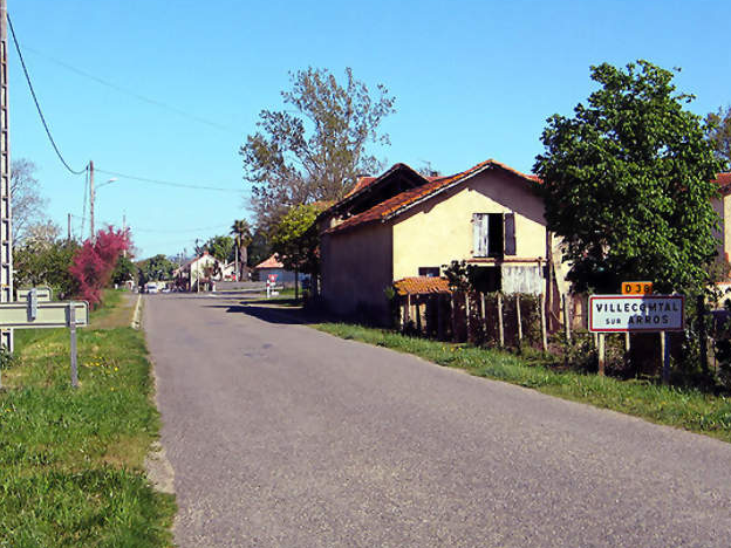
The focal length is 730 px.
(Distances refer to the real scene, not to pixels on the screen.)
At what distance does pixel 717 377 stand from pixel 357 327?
1452 centimetres

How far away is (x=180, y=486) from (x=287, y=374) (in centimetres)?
700

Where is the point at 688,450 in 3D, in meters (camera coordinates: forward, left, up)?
(7.32, -3.22, -1.76)

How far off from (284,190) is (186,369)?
35635 mm

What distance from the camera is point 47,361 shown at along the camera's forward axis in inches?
604

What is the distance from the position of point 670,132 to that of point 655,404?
671cm

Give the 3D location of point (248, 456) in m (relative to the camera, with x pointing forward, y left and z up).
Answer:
(7.28, 1.16, -1.82)

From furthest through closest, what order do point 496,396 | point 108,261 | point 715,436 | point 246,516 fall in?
1. point 108,261
2. point 496,396
3. point 715,436
4. point 246,516

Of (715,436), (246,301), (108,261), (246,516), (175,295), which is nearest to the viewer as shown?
(246,516)

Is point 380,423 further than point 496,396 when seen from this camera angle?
No

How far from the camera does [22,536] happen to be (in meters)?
4.75

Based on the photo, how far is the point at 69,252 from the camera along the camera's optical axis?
124 ft

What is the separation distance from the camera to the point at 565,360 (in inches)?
543

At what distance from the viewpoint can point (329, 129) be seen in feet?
157

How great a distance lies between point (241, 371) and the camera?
13795 millimetres

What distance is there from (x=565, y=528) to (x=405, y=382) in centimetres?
714

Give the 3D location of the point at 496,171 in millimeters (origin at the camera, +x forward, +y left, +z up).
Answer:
(26961, -4810, 3775)

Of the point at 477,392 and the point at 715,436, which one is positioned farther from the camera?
the point at 477,392

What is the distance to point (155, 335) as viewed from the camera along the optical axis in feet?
75.7

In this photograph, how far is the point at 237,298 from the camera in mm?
59816

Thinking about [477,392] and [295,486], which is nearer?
[295,486]

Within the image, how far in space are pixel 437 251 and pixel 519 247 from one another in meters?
3.64

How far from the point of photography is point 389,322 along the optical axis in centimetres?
2472
